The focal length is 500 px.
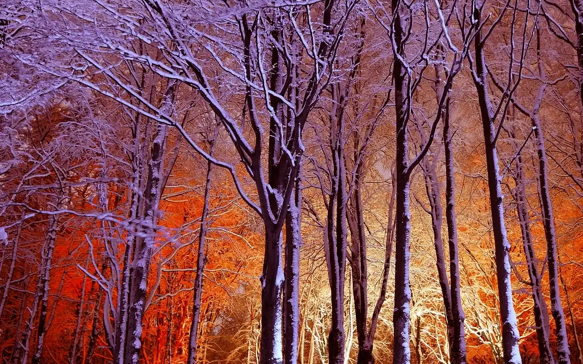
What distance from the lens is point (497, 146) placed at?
17283 millimetres

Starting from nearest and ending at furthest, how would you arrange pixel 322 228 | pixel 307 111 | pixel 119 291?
pixel 307 111 < pixel 119 291 < pixel 322 228

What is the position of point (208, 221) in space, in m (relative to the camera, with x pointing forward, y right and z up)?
(17.19, -2.76, -1.32)

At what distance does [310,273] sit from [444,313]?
19.6 feet

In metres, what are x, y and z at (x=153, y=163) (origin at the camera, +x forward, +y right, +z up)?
(12.04, -3.21, 0.45)

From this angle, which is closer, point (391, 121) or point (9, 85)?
point (9, 85)

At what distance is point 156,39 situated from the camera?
7.23 metres

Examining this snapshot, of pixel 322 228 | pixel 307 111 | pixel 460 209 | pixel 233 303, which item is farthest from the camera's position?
pixel 233 303

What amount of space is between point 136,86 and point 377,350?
18.8 m

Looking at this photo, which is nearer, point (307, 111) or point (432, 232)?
point (307, 111)

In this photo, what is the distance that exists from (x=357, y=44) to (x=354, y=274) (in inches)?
252

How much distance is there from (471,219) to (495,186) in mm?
10534

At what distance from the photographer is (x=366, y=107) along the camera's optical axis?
49.7 feet

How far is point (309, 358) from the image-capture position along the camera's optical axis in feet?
86.9

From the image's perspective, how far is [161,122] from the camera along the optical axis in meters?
7.91

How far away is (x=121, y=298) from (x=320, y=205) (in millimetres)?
9581

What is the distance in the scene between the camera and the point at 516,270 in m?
14.2

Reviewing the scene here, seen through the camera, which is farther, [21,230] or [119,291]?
[21,230]

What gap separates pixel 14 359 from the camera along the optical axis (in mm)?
17783

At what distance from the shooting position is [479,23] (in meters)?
9.31

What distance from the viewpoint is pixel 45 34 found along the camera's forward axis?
770cm

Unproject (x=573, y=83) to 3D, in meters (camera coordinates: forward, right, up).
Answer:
(16.07, 9.60, 3.34)

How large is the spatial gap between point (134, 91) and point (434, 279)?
636 inches
